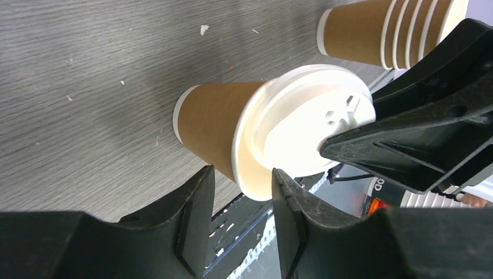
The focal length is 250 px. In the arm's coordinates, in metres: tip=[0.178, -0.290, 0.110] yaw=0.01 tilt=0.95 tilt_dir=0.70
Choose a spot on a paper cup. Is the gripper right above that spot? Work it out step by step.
Paper cup: pixel (352, 22)
Going straight down, the gripper lands at: (239, 169)
Offset right in the image ≈ 0.231 m
Offset up in the image ≈ 0.103 m
Image right, in the arm's axes = (cos(yaw), sin(yaw)) = (cos(0.01), sin(0.01)) = (1.000, 0.010)
Image up, in the arm's axes = (-sin(yaw), cos(yaw)) = (-0.010, 1.000)
Move = offset right × image right + offset up × image up = 0.231 × (1.000, 0.010) + 0.103 × (-0.010, 1.000) = (0.230, 0.105) m
New position = tip + move = (0.178, -0.290) + (0.230, 0.105) = (0.408, -0.185) m
Length of the move = √(0.230² + 0.105²) = 0.253 m
Lined up (within 0.02 m)? 0.253 ≥ 0.02, so no
